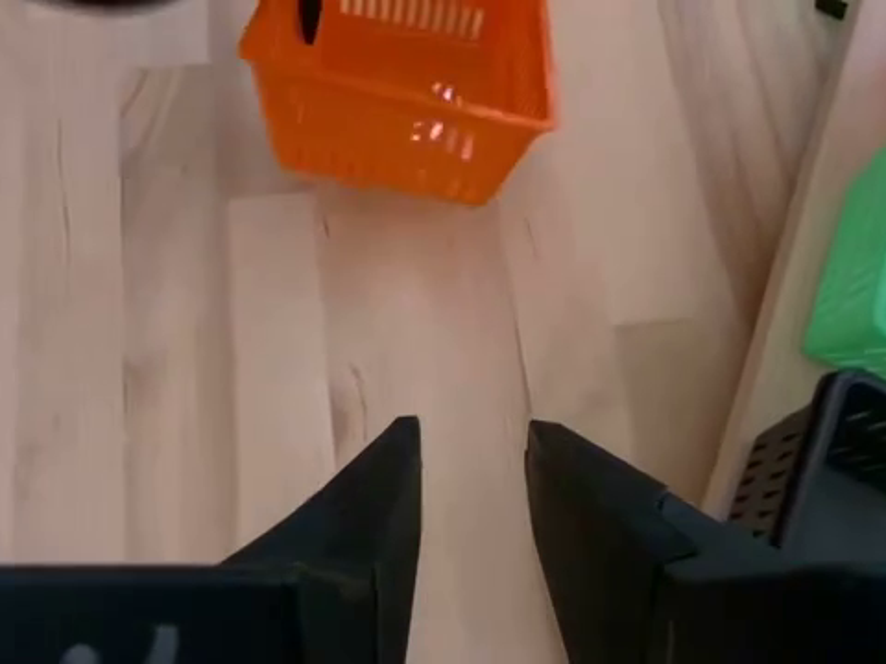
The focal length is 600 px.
Relative to my gripper, is the black basket @ x=877, y=482 on the left or the right?
Right.

Before grasping the orange basket @ x=410, y=107, should you move the gripper right?
No.

From the end effector's own viewpoint, up or down to point at the black basket @ x=877, y=482?
Down.

